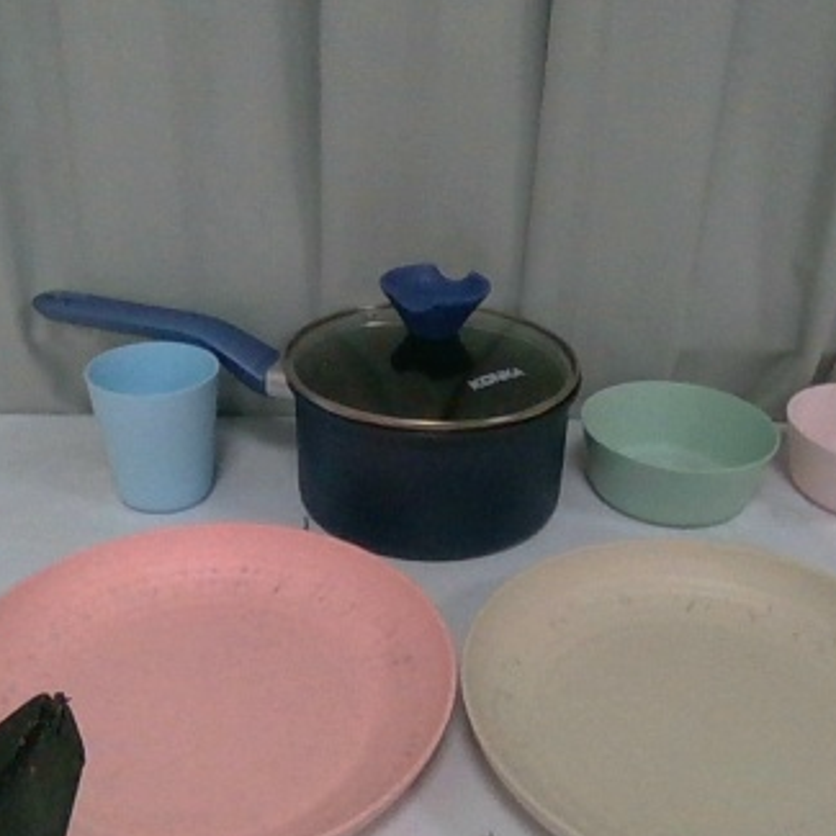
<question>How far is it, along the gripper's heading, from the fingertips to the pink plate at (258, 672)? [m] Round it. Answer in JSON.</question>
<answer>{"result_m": 0.30}</answer>
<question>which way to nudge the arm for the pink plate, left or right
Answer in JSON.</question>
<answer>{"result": "left"}</answer>
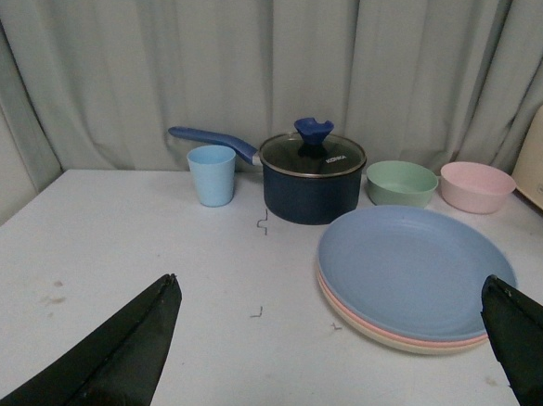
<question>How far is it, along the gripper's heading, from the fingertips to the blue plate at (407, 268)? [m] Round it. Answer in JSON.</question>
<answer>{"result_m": 0.29}</answer>
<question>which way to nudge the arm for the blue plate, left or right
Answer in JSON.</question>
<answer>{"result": "right"}</answer>
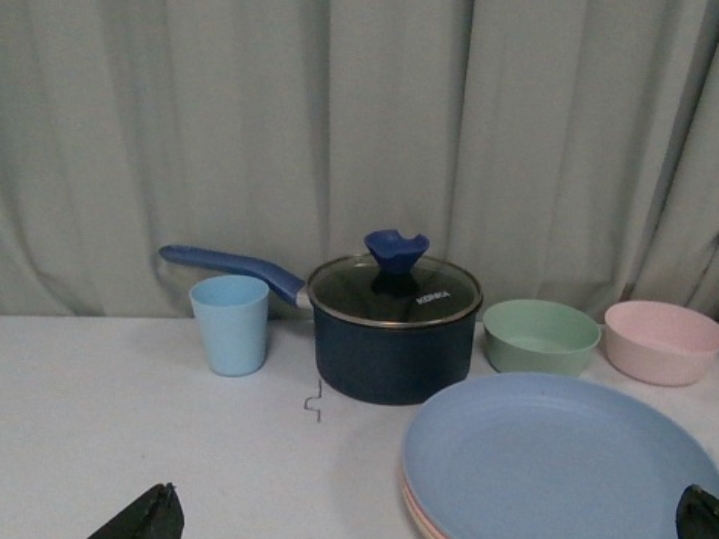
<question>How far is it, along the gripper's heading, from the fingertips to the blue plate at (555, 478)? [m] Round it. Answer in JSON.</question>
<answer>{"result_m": 0.28}</answer>
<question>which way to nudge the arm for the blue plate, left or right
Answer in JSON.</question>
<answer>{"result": "right"}</answer>
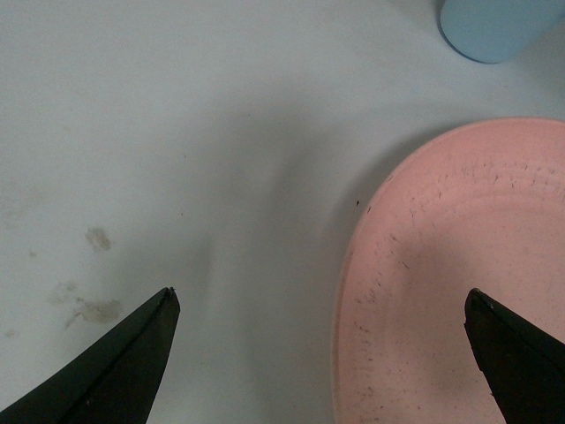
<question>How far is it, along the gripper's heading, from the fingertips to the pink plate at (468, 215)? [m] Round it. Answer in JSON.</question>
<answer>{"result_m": 0.08}</answer>
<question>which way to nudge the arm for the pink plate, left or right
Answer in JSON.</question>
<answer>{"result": "right"}</answer>
